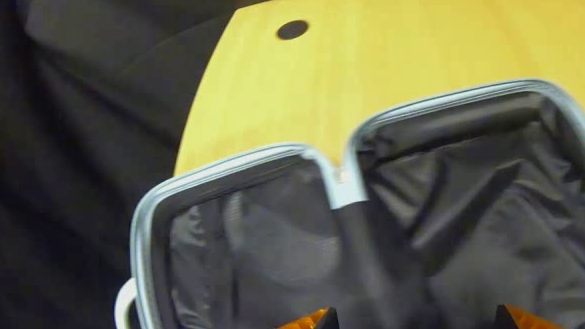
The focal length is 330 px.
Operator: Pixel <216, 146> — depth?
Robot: 41.1 centimetres
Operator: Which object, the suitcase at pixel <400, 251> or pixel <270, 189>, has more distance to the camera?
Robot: Pixel <270, 189>
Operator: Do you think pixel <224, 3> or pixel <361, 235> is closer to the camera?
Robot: Pixel <361, 235>
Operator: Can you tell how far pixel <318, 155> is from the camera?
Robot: 27.0 centimetres
